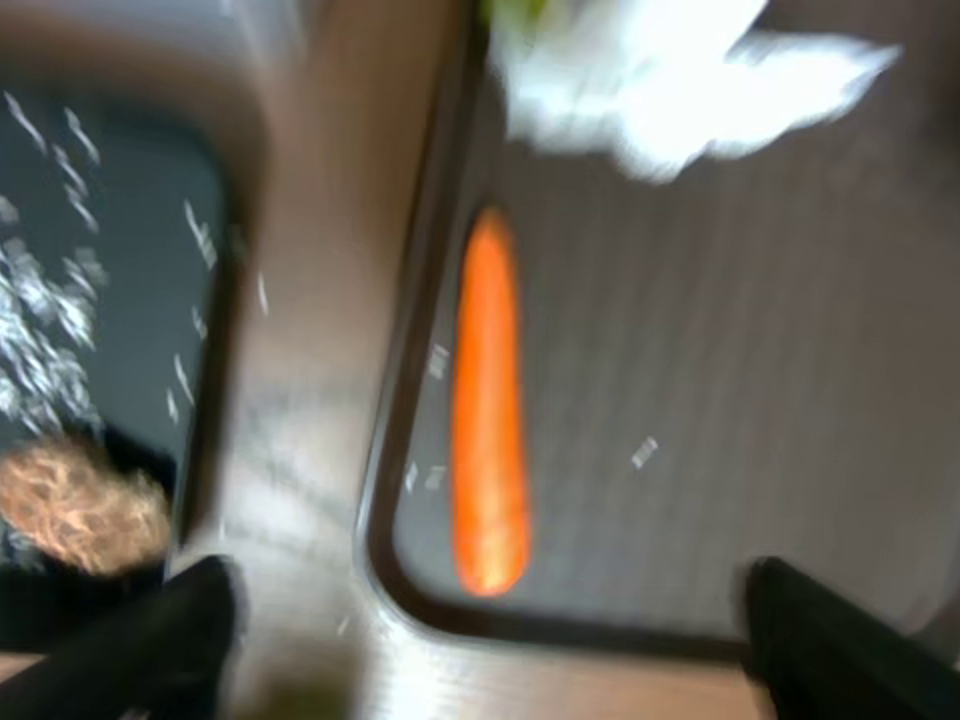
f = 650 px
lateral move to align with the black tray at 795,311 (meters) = right: 0.132
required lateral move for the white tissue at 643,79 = right
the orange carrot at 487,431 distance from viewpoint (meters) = 0.248
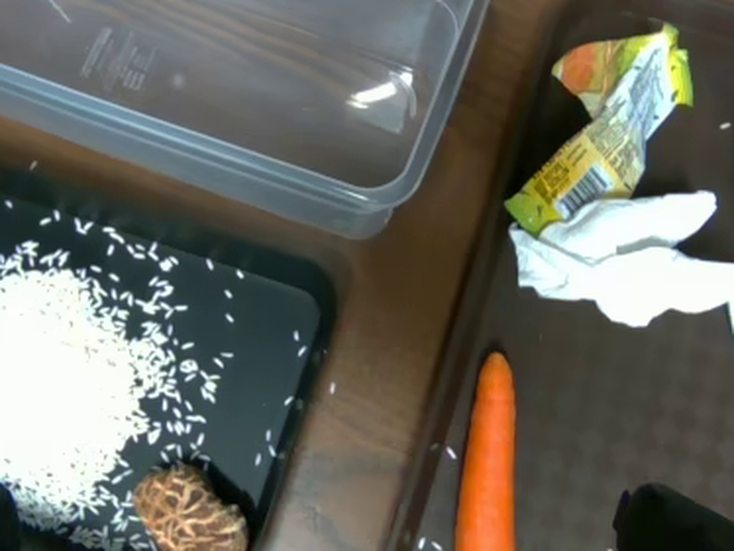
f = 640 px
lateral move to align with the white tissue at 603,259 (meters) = right: 0.144
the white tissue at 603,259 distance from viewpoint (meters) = 0.327
